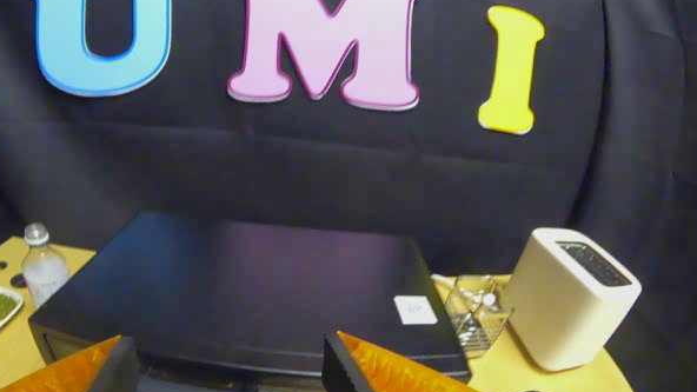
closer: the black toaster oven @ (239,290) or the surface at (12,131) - the black toaster oven @ (239,290)
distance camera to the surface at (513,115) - 83.5 cm
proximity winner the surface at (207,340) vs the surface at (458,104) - the surface at (207,340)
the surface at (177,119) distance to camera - 67.0 cm
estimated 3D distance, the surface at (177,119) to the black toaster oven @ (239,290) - 52.0 cm
